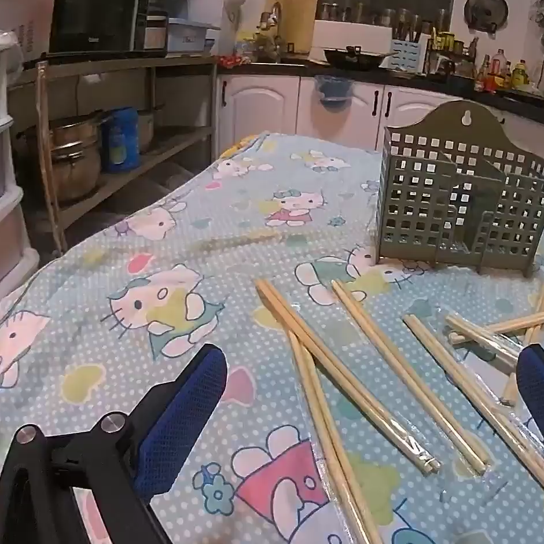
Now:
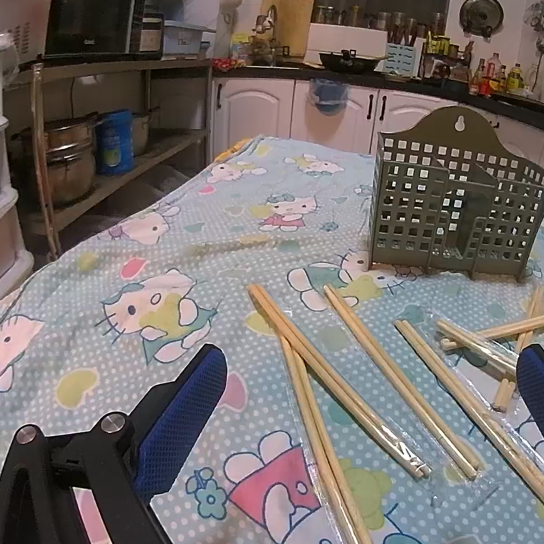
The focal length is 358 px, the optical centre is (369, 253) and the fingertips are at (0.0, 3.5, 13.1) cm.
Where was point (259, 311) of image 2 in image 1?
[267, 306]
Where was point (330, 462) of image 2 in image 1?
[338, 456]
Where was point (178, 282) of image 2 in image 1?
[185, 277]
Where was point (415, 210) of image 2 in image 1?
[422, 204]
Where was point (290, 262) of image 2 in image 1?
[298, 257]
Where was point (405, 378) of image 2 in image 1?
[414, 372]
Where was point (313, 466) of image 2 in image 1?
[321, 461]
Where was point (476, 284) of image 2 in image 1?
[484, 279]
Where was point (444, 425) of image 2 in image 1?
[453, 419]
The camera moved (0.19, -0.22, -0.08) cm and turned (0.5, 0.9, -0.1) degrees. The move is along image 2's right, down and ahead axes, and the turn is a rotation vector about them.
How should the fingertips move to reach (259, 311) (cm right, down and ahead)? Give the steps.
Same point in image 1: (267, 306)
Lens distortion: small
With the camera's turn undone = (267, 306) rotated by (-0.5, -0.9, 0.1) degrees = (261, 309)
Disparity in x = 261 - 259 = 2 px, too small to triangulate
Depth ≈ 26.2 cm
Right of the camera ≈ -8.4 cm
Down from the camera ≈ 4.4 cm
Offset = (right, down, depth) - fingertips = (-8.4, 4.4, 26.2) - (0.0, 3.5, 13.1) = (-8.4, 0.9, 13.1) cm
Would closing now pinch that exact spot? no
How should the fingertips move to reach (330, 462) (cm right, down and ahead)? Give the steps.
Same point in image 1: (338, 456)
Lens distortion: too large to triangulate
Depth ≈ 16.1 cm
Right of the camera ≈ -2.0 cm
Down from the camera ≈ 10.8 cm
Offset = (right, down, depth) - fingertips = (-2.0, 10.8, 16.1) - (0.0, 3.5, 13.1) = (-2.0, 7.3, 3.0) cm
Would closing now pinch that exact spot? no
